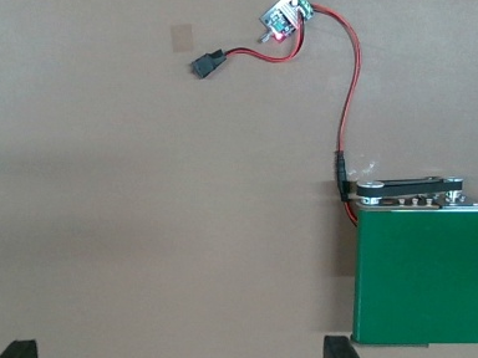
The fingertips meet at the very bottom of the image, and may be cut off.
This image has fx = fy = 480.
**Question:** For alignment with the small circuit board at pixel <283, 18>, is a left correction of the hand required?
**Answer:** No

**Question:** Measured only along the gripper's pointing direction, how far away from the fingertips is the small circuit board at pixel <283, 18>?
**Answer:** About 37.9 centimeters

